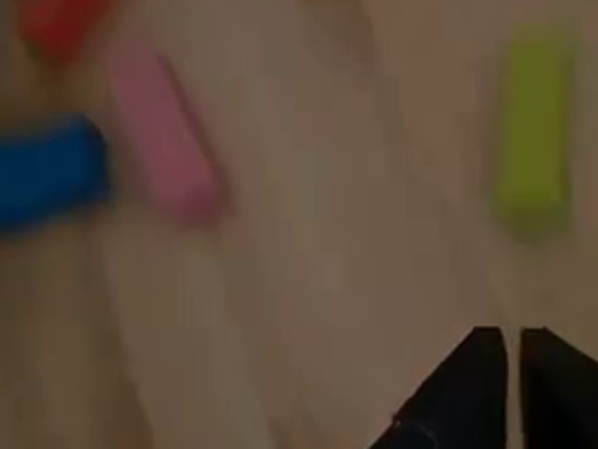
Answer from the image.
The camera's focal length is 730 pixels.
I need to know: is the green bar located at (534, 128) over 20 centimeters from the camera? yes
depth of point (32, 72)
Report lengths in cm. 32.7 centimeters
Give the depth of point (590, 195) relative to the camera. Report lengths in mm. 248 millimeters
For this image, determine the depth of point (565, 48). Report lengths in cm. 26.4 centimeters
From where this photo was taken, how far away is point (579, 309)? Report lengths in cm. 23.9 centimeters
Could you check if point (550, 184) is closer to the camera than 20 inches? yes
